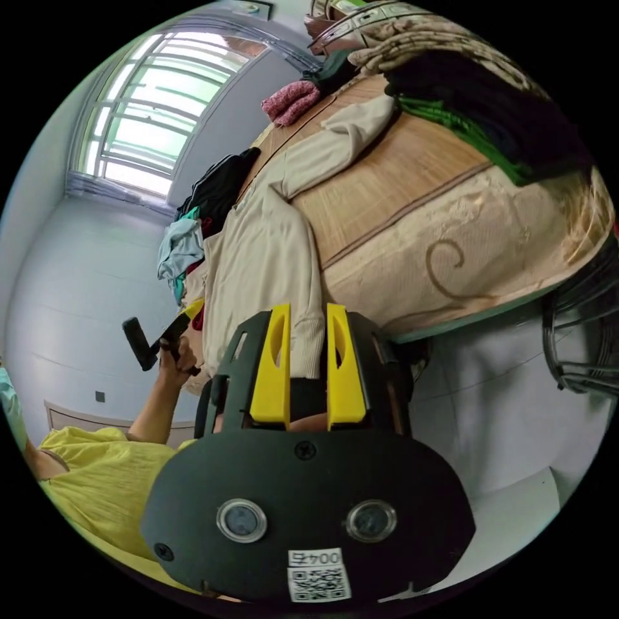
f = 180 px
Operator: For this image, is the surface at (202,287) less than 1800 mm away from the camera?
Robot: Yes
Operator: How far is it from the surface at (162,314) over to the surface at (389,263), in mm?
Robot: 2667 mm
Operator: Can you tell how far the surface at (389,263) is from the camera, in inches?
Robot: 8.5 in
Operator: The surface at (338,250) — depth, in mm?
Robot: 273 mm
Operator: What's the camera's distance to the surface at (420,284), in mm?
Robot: 209 mm
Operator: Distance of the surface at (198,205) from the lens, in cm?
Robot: 87.8 cm
